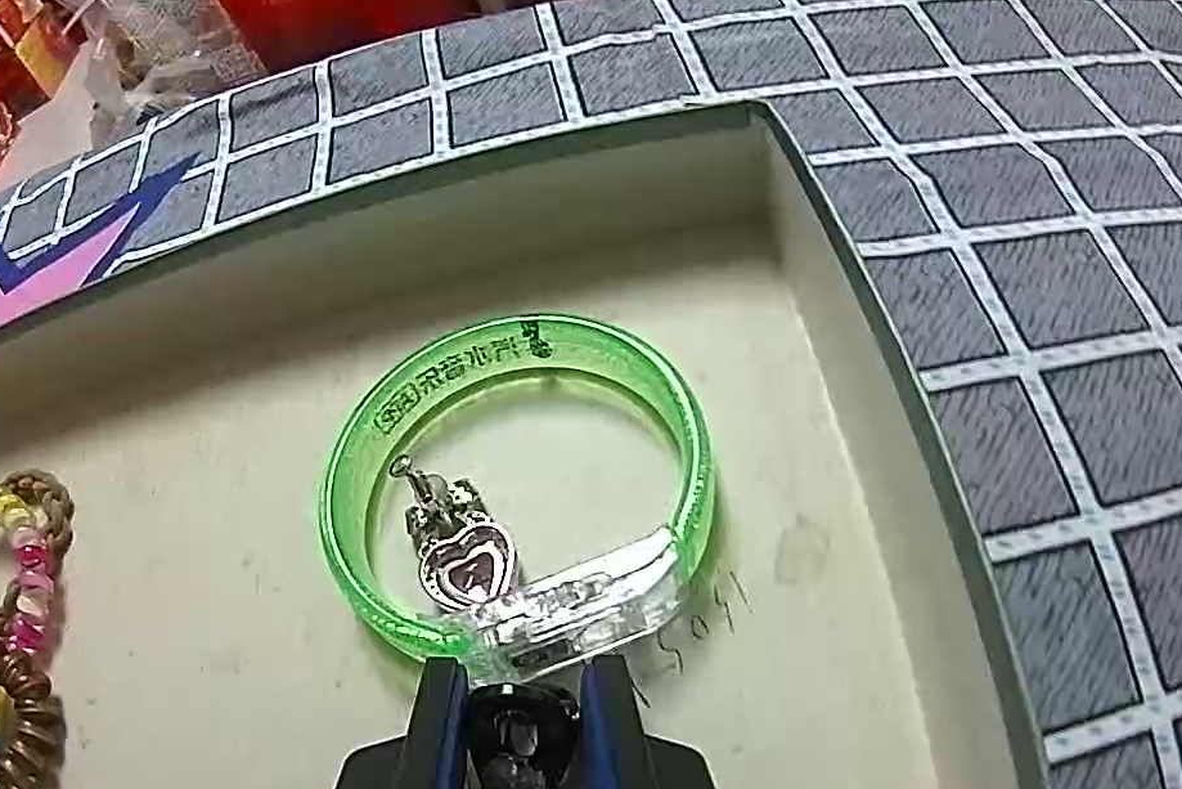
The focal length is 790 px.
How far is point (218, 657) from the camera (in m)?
0.156
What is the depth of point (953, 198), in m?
0.171
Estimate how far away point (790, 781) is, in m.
0.119
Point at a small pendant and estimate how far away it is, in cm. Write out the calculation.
Location: (463, 550)
Edges: (412, 539), (490, 517)
Span in the image = √((490 − 412)² + (539 − 517)²) = 81 px
Actual span ≈ 1.5 cm
Distance = focal length × actual span / span in the image = 790 × 1.5 / 81 = 14.6 cm
